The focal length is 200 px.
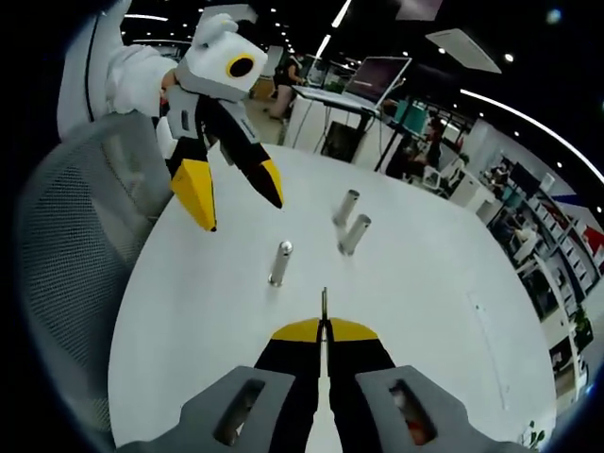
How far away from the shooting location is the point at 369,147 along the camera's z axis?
192.2 centimetres

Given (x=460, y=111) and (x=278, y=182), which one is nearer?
(x=278, y=182)

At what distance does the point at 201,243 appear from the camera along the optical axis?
0.746ft

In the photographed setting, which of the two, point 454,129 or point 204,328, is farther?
point 454,129

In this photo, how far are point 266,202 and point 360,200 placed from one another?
0.212m

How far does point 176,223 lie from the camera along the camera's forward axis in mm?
233

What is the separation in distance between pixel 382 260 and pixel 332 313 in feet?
0.452

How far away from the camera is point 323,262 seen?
0.271m

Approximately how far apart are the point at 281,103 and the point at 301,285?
368.2 cm

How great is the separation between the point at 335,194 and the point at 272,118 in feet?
12.206

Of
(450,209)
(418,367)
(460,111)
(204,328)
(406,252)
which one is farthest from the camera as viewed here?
(460,111)

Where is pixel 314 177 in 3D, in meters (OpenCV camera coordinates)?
(0.000, -0.120, 0.439)

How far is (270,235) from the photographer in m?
0.276

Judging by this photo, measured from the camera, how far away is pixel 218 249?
0.230m

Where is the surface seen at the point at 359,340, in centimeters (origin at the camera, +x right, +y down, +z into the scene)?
(2.0, 5.0, 8.2)

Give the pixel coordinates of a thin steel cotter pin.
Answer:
[323, 300]

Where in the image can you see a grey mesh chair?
[66, 265]

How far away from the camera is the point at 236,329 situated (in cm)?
17.0

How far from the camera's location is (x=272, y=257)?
250 mm
